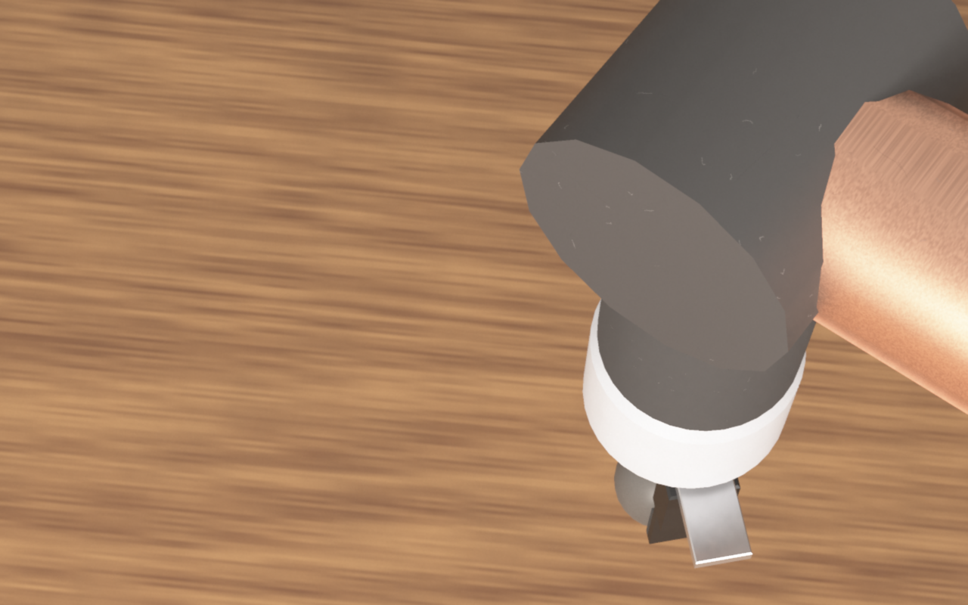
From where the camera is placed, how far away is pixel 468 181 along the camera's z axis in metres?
1.125

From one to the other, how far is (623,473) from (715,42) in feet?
1.054

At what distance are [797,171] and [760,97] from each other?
0.023m

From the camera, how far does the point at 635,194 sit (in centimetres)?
61.2

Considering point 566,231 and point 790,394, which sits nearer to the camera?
point 566,231

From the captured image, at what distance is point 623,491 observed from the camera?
905 millimetres

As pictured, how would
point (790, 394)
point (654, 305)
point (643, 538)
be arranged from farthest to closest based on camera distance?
1. point (643, 538)
2. point (790, 394)
3. point (654, 305)

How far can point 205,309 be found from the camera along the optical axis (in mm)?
1092

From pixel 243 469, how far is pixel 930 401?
33.4cm

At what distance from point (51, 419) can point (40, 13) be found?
232 mm

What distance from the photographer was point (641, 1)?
3.851 feet

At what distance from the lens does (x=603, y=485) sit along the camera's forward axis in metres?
1.055

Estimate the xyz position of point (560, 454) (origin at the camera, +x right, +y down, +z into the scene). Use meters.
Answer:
(0.036, 0.073, 1.061)

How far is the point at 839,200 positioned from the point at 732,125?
0.037m

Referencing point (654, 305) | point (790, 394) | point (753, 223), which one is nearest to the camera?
point (753, 223)

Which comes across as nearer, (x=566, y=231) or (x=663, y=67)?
(x=663, y=67)

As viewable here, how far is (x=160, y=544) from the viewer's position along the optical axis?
3.410ft

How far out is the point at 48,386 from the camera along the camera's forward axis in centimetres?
107.3

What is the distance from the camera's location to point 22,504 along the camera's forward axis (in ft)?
3.434

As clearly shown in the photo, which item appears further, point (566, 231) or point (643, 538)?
point (643, 538)

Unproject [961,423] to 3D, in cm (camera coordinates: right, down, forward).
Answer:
(23.1, 5.9, 107.1)

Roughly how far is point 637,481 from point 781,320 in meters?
0.294

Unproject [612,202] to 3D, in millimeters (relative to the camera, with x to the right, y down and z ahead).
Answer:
(36, -28, 625)
